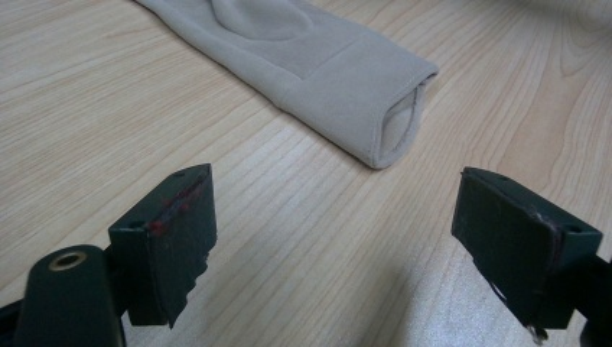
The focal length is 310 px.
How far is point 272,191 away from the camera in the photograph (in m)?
0.131

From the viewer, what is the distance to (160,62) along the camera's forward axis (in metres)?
0.175

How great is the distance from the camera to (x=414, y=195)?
13.5cm

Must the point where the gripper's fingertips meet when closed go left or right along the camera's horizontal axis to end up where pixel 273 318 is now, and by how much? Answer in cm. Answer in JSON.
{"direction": "left", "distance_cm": 2.0}

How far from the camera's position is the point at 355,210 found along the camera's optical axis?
128 millimetres

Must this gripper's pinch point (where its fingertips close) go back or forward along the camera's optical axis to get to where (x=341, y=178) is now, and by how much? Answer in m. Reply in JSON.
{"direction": "forward", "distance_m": 0.024}

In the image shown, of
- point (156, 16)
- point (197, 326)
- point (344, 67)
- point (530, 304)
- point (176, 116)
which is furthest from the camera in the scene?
point (156, 16)

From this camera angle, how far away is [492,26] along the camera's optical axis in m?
0.228

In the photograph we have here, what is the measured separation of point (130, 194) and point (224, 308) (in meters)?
0.061

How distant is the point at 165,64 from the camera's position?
0.573 feet

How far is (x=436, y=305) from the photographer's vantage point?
10.8 centimetres

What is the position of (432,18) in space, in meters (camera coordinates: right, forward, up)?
(0.093, 0.229, 0.114)

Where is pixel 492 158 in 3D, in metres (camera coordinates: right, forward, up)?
(0.091, 0.151, 0.008)

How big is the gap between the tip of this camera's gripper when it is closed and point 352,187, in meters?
0.024

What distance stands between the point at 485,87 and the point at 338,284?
15.0 centimetres

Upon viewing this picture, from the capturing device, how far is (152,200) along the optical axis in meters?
0.071

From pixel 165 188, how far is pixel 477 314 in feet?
0.356

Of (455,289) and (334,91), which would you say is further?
(334,91)

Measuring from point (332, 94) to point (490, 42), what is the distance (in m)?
0.134

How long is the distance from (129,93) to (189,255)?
12.0 cm

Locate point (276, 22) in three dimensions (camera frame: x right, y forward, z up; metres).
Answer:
(-0.020, 0.209, 0.101)

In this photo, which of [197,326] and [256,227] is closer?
[197,326]

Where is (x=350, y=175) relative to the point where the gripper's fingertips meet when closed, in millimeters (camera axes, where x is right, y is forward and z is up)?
(10, 25, 7)

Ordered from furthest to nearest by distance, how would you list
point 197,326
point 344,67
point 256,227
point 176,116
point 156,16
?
point 156,16, point 344,67, point 176,116, point 256,227, point 197,326

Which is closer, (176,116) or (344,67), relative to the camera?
(176,116)

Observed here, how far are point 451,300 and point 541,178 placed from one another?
0.082 m

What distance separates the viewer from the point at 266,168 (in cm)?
13.7
